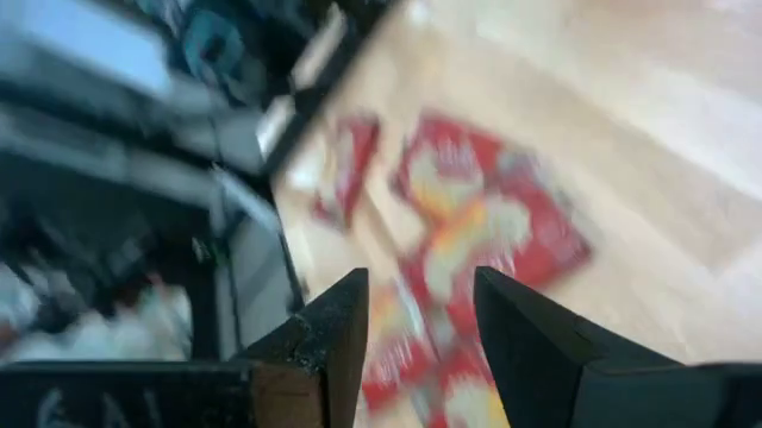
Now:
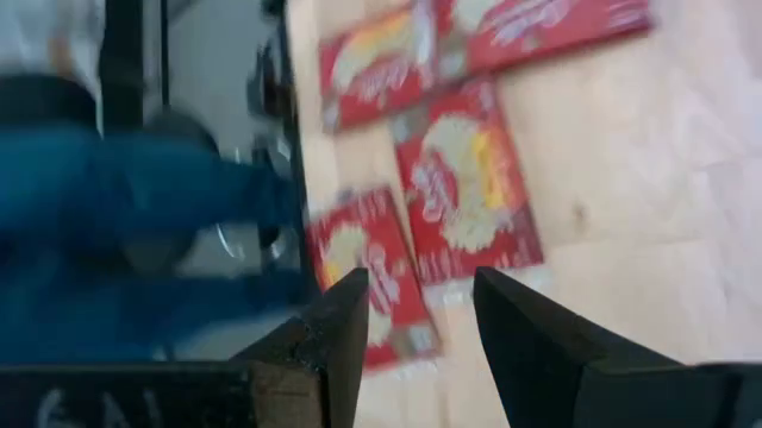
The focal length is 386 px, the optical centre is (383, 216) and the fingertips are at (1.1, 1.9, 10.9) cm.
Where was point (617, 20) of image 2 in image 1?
[565, 248]
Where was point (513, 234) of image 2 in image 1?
out of view
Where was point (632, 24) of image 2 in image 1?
[576, 247]
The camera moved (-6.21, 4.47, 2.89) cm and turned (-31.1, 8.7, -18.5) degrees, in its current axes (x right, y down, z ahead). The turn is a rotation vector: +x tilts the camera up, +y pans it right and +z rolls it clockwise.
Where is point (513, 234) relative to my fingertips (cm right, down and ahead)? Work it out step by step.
Match in image 1: out of view, so can't triangulate
Depth ~ 29.2 cm
Right of the camera = (x - centre x) * depth / focal length = (513 - 383) * 29.2 / 386 = 9.8 cm
Down from the camera = (y - centre y) * depth / focal length = (234 - 216) * 29.2 / 386 = 1.4 cm
From the fingertips = (right, down, depth) - fingertips = (9.8, 1.4, 29.2) - (1.1, 1.9, 10.9) = (8.7, -0.5, 18.3) cm
Between the fingers? no
